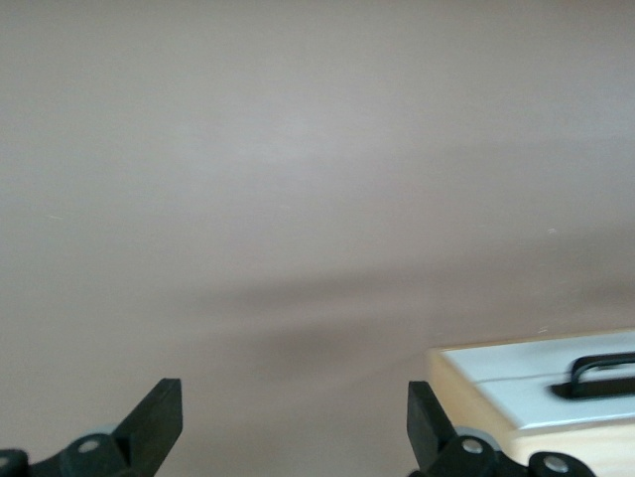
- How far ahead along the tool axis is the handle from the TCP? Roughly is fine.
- 20 centimeters.
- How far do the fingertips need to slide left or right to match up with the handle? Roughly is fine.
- Right 29 centimeters.
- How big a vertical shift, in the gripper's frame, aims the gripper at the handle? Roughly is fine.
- Down 10 centimeters.
